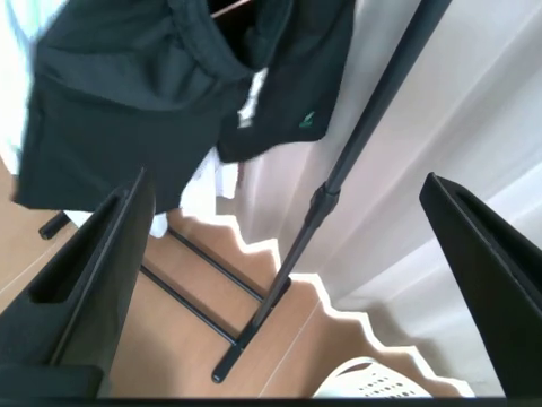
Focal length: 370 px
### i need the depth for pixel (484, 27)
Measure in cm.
48.1

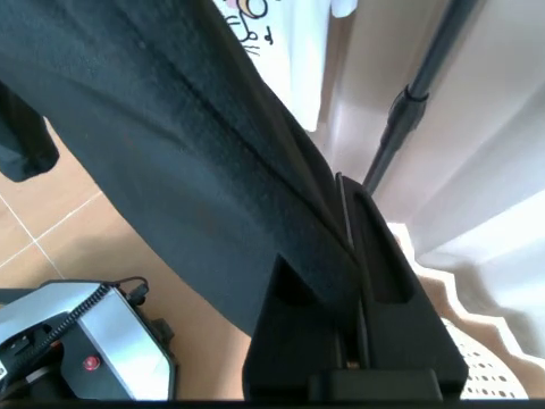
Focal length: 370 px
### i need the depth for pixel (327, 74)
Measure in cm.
75.6

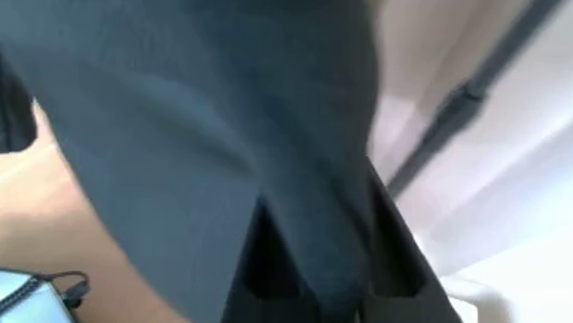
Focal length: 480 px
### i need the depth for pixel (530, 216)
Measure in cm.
76.0

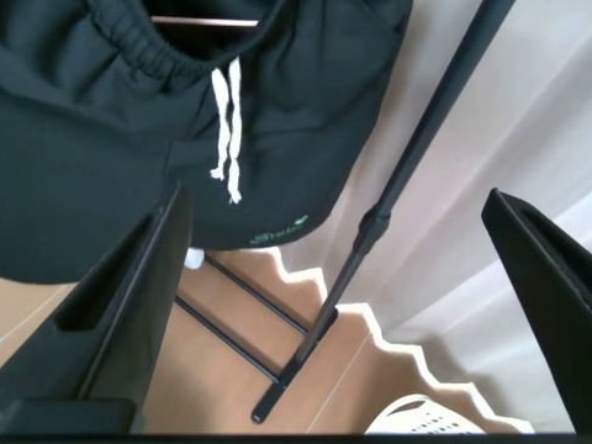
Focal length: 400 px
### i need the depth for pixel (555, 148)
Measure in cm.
53.0

